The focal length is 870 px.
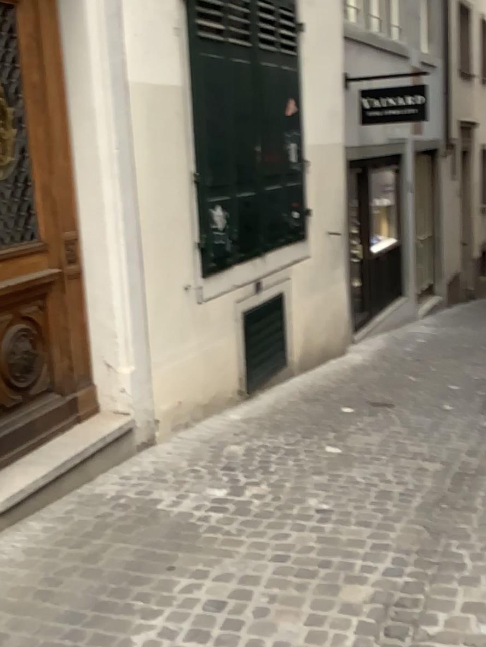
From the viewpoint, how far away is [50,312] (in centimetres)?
464

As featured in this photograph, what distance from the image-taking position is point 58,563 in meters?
3.52

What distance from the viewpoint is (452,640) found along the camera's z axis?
9.18ft

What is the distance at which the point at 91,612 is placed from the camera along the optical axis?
123 inches

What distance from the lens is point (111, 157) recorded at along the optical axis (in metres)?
4.74

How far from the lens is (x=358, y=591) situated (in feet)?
10.5

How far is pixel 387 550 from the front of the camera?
354 centimetres

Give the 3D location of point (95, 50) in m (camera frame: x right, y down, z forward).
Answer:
(-0.78, -1.46, 4.64)

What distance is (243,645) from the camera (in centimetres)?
287

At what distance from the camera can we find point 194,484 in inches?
174
